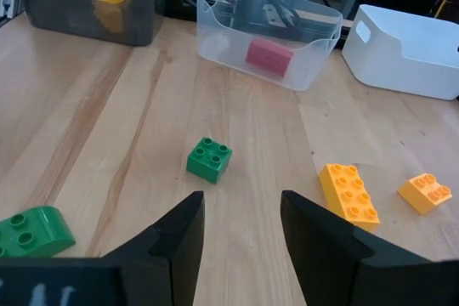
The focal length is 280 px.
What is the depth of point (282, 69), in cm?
36.1
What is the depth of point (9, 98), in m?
0.268
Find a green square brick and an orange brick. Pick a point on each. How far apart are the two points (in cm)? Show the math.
Green square brick: at (210, 159), depth ≈ 23.0 cm
Orange brick: at (350, 195), depth ≈ 23.0 cm
Gap in the image plane ≈ 12.1 cm
Depth gap = 23.0 - 23.0 = 0.0 cm
Total distance = sqrt(gap in the image plane^2 + depth gap^2) = sqrt(12.1^2 + 0.0^2) = 12.1 cm
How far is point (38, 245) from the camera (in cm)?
16.3
